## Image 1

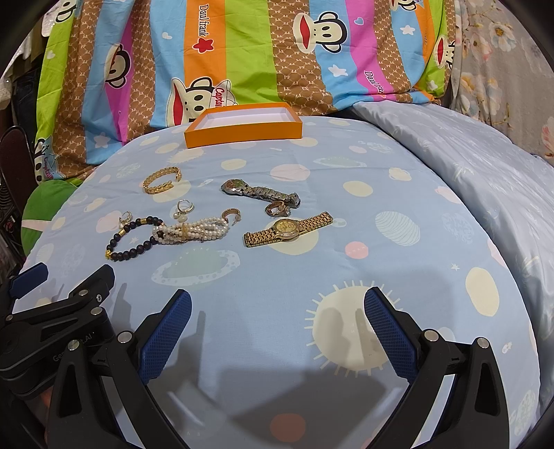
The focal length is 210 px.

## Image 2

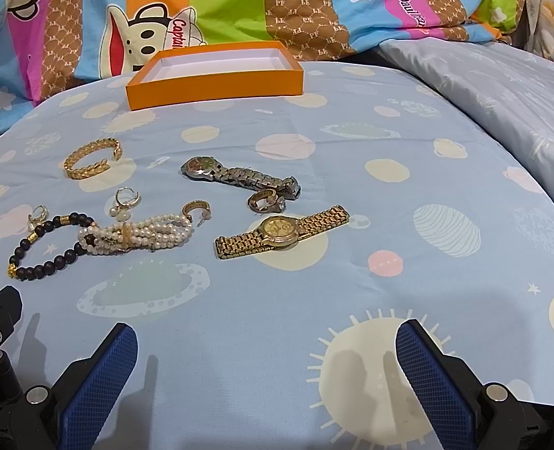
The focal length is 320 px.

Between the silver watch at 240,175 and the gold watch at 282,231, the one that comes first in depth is the gold watch.
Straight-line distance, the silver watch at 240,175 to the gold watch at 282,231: 6.0 centimeters.
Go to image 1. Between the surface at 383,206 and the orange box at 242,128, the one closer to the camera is the surface at 383,206.
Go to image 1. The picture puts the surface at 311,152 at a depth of 30.2 centimeters.
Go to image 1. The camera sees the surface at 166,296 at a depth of 14.0 centimeters.
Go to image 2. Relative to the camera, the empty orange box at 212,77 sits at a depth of 33.0 centimeters.
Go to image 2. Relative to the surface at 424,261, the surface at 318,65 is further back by 28.9 centimeters.
